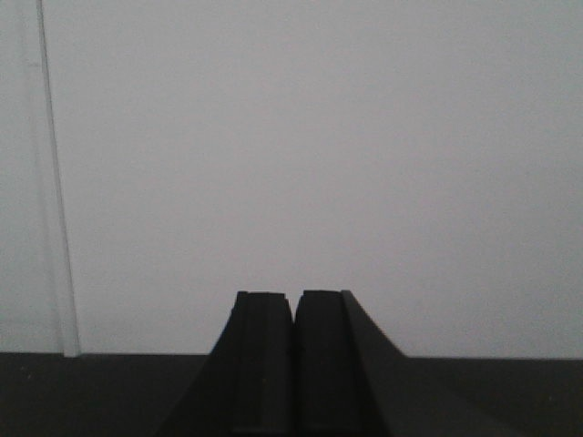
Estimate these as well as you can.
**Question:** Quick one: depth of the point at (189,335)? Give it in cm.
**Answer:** 86.9 cm

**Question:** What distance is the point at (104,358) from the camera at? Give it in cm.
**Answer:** 85.0 cm

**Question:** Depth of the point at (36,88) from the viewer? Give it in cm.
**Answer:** 77.6 cm

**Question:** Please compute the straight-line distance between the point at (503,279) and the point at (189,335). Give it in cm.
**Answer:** 59.8 cm

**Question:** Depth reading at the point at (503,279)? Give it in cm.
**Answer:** 82.8 cm

